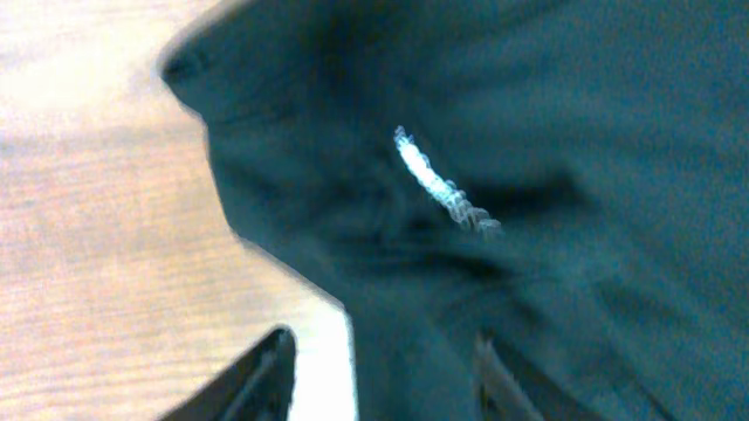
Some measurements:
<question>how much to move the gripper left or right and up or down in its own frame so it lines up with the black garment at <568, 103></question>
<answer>right by 11.3 centimetres; up by 3.1 centimetres</answer>
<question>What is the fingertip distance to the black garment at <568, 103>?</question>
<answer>approximately 19.7 centimetres</answer>
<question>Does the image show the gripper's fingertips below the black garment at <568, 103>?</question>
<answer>yes</answer>
